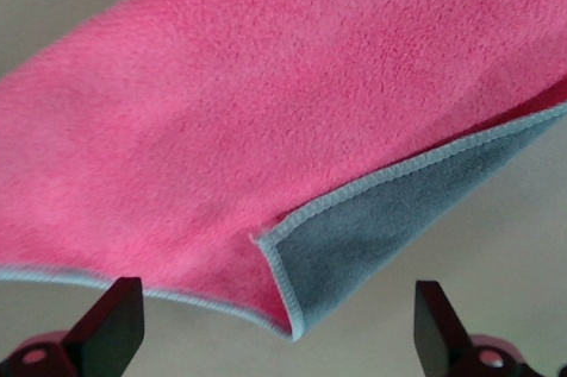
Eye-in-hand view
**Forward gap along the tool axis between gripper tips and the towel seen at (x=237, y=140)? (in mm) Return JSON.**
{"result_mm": 18}

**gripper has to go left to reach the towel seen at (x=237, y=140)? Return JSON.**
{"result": true}

